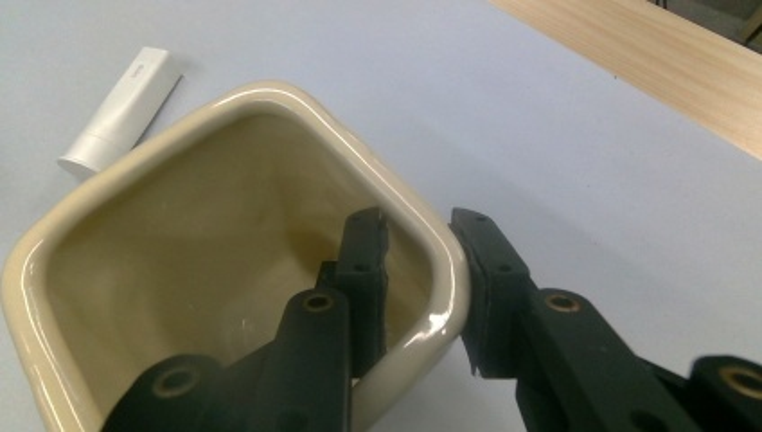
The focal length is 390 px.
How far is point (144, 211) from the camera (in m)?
0.108
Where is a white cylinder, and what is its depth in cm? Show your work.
Position in the image: (121, 103)
Edge pixels: (79, 177), (170, 54)
Size in pixels = sqrt((170 - 79)^2 + (177 - 54)^2) = 153 px
Actual size: about 9.0 cm
Distance from the camera = focal length * actual size / size in pixels = 390 * 9.0 / 153 = 22.9 cm
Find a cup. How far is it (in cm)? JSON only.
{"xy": [270, 94], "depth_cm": 10.6}
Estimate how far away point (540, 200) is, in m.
0.199
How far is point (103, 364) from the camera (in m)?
0.089
